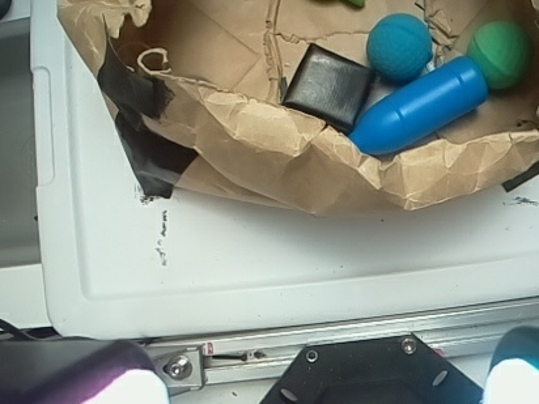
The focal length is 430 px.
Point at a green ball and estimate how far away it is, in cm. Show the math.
Pixel: (500, 45)
Endpoints: (481, 67), (528, 36)
Size in the image = sqrt((528 - 481)^2 + (67 - 36)^2) = 56 px
Actual size ≈ 3.8 cm
Depth = focal length * actual size / size in the image = 430 * 3.8 / 56 = 29.2 cm
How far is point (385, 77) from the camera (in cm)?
28.7
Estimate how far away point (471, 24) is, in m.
0.295
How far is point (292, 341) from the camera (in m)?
0.302
